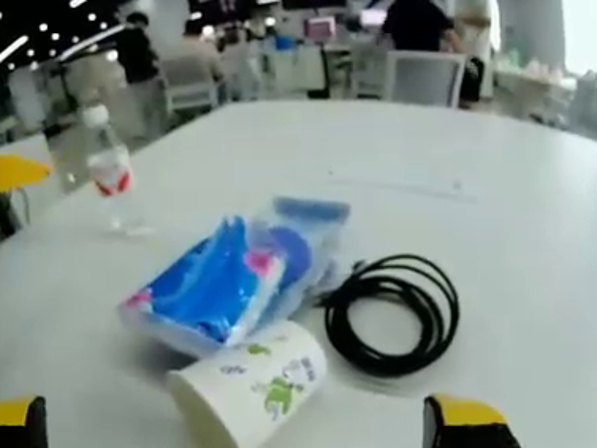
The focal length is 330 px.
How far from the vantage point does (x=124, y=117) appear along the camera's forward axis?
4053mm

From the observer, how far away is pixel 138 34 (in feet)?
8.925

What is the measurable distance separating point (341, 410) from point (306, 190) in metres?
0.323

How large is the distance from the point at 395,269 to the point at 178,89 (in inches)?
112.48

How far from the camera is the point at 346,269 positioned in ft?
1.019

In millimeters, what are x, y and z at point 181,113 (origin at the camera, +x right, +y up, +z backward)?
(-1052, 1063, -2897)

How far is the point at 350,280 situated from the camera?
284 mm

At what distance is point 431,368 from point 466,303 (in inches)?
3.16

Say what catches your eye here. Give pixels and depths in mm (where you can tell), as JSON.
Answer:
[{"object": "packet", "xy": [233, 277], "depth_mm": 270}, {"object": "bottle", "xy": [108, 167], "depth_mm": 349}, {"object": "cable", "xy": [396, 311]}]

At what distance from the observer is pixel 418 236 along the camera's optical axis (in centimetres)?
36.0

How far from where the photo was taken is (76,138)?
4.066 meters

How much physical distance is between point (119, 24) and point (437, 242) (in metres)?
5.693

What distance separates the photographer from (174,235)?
0.399m

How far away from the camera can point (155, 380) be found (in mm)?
218

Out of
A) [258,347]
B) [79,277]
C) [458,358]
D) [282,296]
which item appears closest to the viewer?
[258,347]

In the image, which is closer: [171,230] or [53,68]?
[171,230]

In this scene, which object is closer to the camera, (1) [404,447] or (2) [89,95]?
(1) [404,447]

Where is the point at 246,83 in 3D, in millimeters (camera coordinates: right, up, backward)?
(-453, 1374, -3036)
